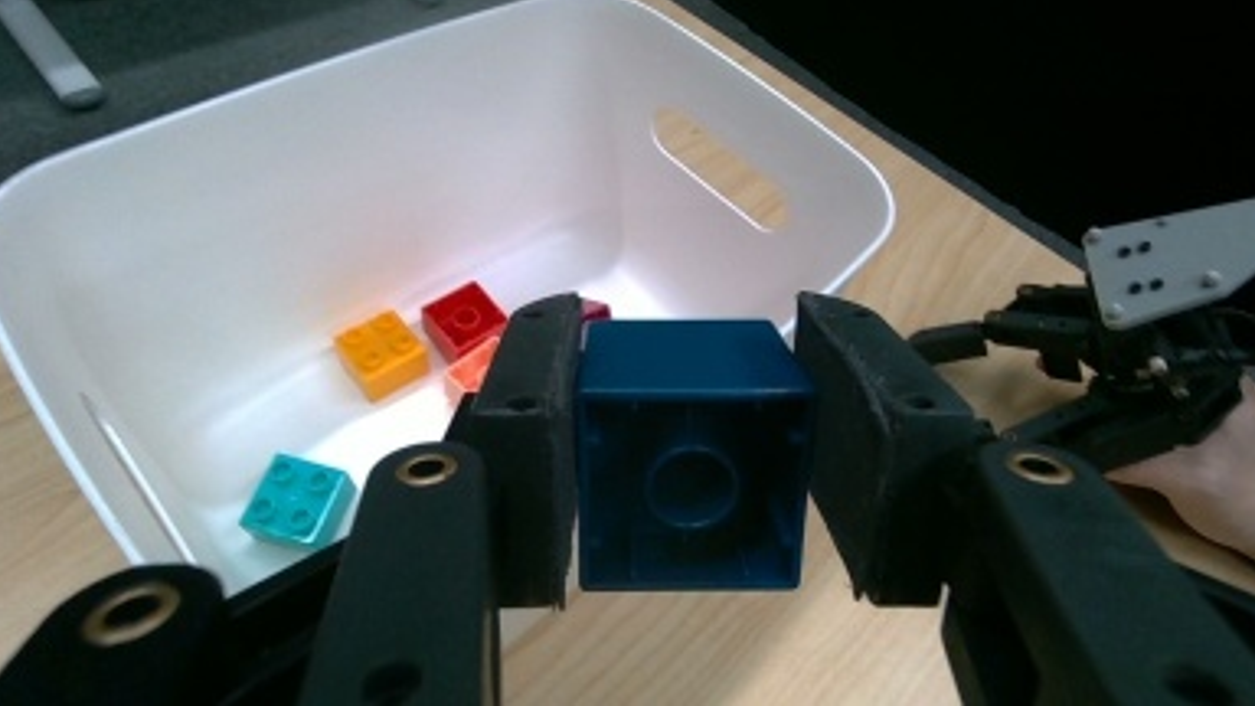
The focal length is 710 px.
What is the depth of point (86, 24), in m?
1.420
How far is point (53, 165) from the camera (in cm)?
20.6
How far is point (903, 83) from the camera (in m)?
1.106
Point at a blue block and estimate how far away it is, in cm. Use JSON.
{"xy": [697, 390], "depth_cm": 9.1}
